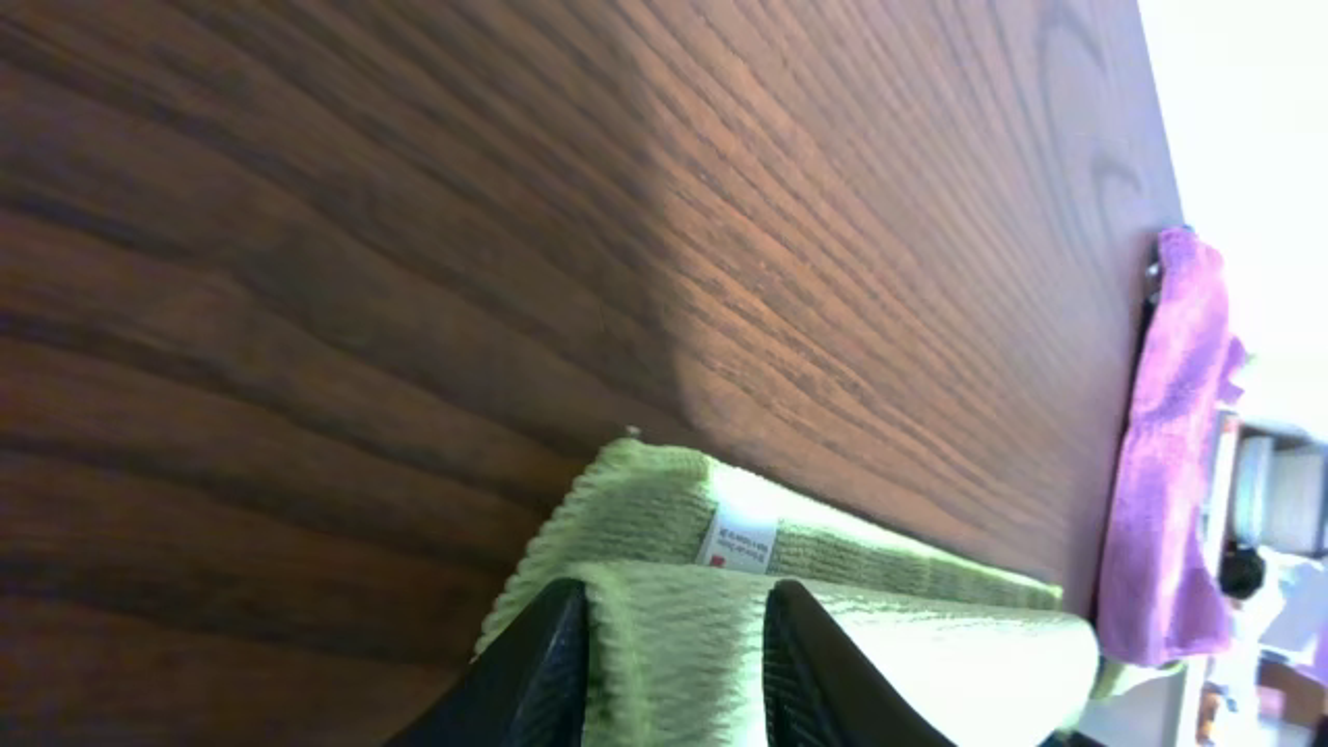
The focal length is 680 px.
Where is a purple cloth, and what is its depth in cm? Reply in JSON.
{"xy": [1183, 623], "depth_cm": 54.3}
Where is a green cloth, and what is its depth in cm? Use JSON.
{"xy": [671, 662], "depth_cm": 8.9}
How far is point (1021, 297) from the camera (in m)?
0.254
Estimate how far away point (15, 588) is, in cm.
5.9
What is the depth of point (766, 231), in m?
0.133
